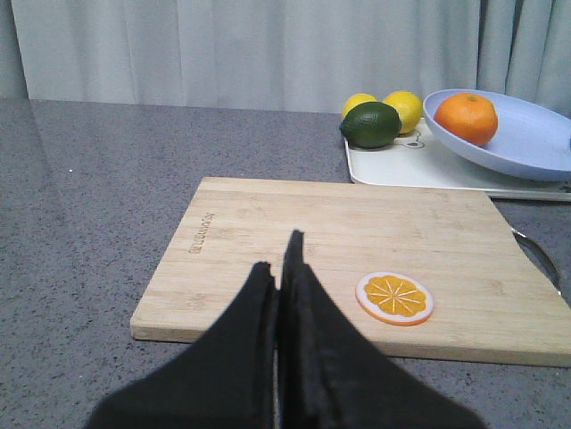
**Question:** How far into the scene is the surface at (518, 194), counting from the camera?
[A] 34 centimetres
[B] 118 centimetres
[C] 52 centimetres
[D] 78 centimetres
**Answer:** C

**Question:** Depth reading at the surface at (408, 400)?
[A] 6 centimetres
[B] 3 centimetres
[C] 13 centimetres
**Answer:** A

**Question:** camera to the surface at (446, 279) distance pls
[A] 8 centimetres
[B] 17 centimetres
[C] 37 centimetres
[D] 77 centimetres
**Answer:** C

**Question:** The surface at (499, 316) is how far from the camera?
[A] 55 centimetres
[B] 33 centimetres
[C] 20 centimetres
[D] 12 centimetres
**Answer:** B

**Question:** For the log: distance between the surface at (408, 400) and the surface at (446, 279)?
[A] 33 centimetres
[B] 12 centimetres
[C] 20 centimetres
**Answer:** A

